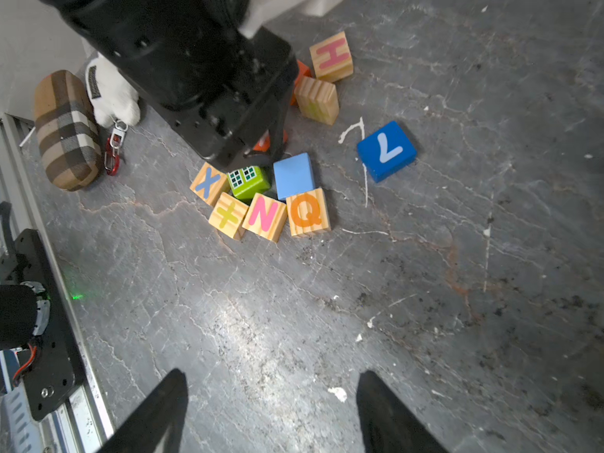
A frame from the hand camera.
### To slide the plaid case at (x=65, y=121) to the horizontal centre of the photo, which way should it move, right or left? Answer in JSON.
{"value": "right"}

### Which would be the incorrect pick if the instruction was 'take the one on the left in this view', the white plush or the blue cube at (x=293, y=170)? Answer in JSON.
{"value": "the blue cube"}

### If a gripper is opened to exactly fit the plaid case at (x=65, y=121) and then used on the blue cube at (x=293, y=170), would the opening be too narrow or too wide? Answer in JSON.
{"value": "too wide"}

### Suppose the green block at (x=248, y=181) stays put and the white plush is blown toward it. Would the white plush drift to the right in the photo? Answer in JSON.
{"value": "yes"}

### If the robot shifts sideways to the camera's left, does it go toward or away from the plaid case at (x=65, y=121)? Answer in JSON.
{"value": "toward"}

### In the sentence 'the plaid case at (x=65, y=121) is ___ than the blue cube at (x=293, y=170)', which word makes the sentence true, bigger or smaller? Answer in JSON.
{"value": "bigger"}

